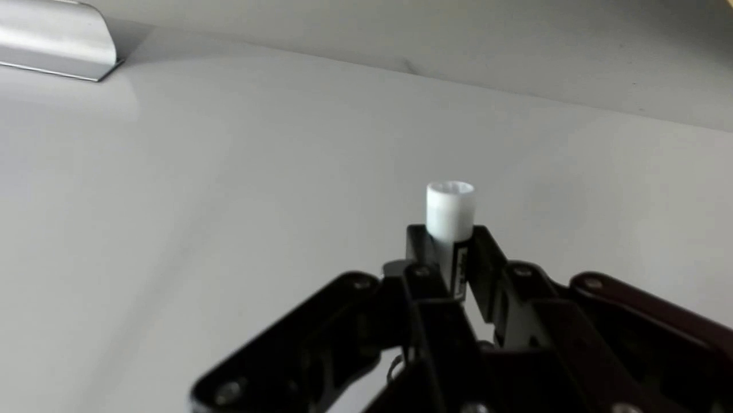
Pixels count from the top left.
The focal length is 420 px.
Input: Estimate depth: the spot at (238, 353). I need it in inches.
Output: 3.6 inches
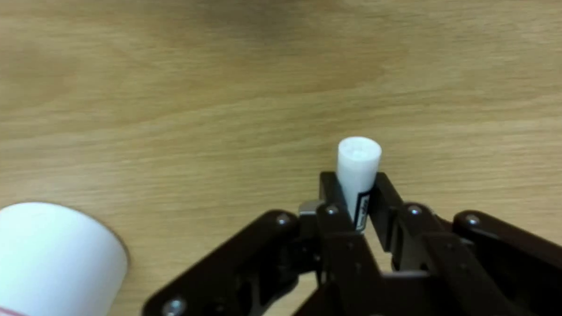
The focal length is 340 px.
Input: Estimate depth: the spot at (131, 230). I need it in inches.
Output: 9.3 inches
